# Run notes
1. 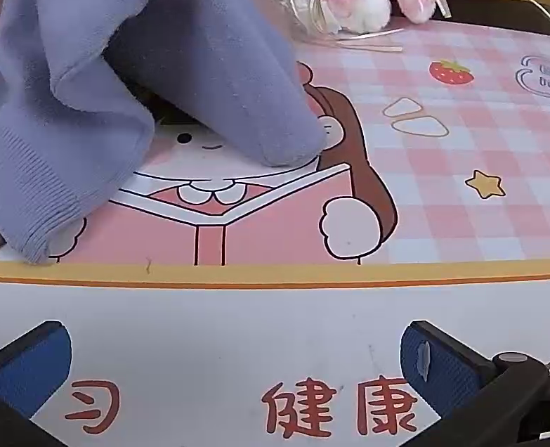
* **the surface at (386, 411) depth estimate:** 0.201 m.
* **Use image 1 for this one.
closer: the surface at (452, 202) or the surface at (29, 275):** The surface at (29, 275).
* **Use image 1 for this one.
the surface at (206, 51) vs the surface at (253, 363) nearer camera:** The surface at (253, 363).
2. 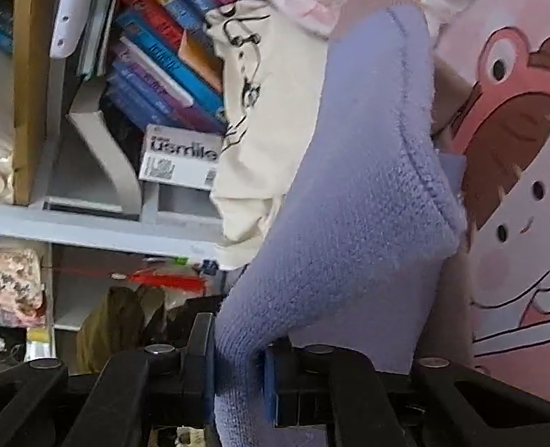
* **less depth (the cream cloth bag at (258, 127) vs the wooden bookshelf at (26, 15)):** The wooden bookshelf.
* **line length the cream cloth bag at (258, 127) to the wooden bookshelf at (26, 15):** 0.242 m.
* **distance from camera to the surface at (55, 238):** 0.603 m.
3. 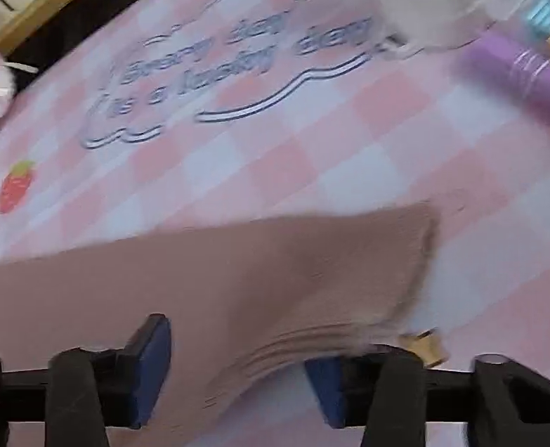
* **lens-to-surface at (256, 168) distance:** 0.219 m.
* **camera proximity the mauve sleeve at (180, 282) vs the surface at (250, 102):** The mauve sleeve at (180, 282).
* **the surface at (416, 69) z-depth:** 0.203 m.
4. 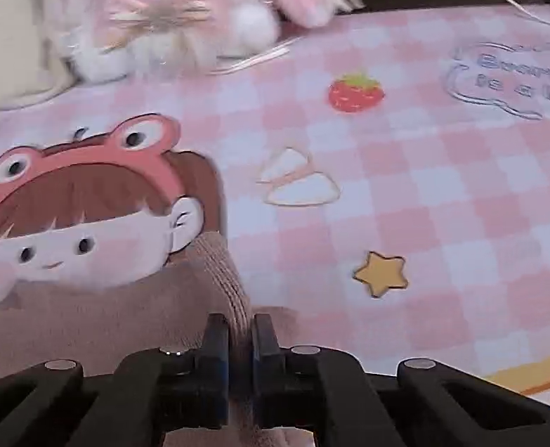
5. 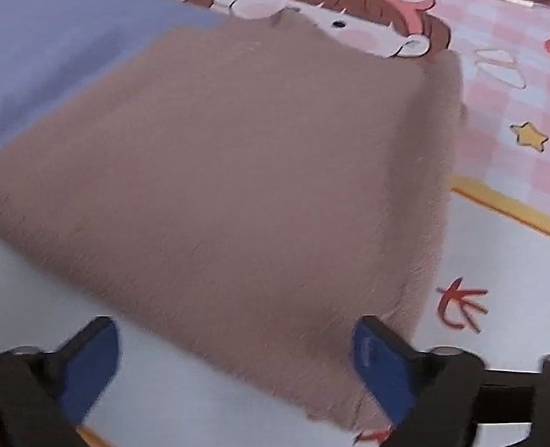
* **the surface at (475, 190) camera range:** 0.257 m.
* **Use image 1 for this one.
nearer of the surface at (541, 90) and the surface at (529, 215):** The surface at (529, 215).
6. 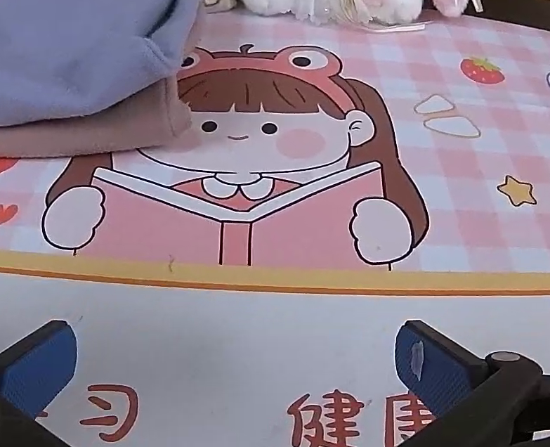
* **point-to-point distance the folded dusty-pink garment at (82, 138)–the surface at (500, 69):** 0.319 m.
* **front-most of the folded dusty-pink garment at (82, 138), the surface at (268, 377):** The surface at (268, 377).
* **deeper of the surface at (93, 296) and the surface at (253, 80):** The surface at (253, 80).
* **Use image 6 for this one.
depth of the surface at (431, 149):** 0.309 m.
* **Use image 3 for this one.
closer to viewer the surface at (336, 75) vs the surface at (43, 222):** The surface at (336, 75).
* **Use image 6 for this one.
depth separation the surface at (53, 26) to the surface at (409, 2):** 0.093 m.
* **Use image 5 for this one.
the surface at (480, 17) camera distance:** 0.381 m.
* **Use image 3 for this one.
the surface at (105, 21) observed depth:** 0.374 m.
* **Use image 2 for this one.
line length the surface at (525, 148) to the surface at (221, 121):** 0.387 m.
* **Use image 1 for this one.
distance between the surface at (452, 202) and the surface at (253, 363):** 0.150 m.
